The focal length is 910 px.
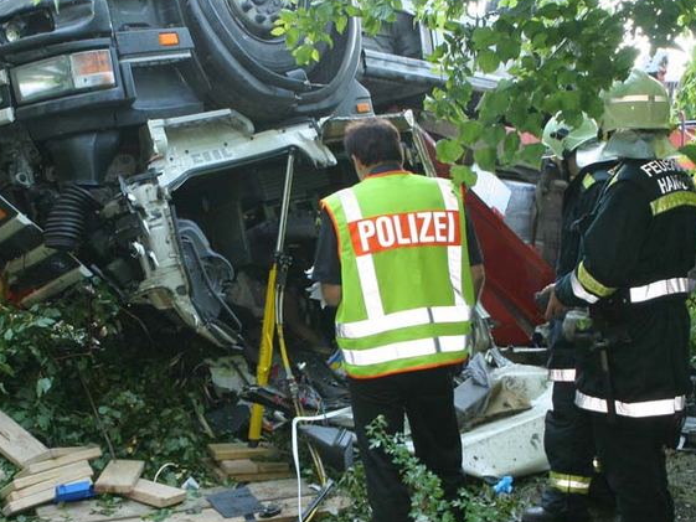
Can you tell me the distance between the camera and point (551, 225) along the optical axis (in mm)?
6305

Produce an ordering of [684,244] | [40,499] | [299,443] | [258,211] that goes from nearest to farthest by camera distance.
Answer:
1. [684,244]
2. [40,499]
3. [299,443]
4. [258,211]

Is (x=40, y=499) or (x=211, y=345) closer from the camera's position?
(x=40, y=499)

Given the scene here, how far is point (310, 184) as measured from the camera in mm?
5119

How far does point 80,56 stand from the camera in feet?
13.0

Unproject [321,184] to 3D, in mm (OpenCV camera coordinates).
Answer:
(-149, -437, 5177)

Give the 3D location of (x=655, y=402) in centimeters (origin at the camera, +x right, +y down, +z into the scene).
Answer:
(99, 46, 300)

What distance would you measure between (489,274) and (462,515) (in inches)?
123

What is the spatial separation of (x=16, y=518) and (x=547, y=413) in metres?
2.21

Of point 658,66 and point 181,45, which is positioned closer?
point 181,45

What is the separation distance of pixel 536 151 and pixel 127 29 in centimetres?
240

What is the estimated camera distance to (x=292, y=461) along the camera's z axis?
433 centimetres

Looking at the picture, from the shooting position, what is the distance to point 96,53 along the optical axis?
13.1 feet

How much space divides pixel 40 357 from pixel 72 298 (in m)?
0.33

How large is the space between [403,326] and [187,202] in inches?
94.3

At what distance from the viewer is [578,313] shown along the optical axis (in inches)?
124

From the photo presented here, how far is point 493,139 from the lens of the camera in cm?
254

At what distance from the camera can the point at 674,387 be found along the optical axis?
3.02 m

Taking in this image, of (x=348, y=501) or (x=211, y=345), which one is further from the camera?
(x=211, y=345)

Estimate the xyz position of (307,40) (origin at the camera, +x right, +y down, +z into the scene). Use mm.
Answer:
(-148, -794, 3282)

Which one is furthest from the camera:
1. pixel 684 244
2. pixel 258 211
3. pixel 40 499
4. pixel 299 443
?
pixel 258 211

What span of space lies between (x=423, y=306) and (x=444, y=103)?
0.64 metres

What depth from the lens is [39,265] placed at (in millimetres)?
4215
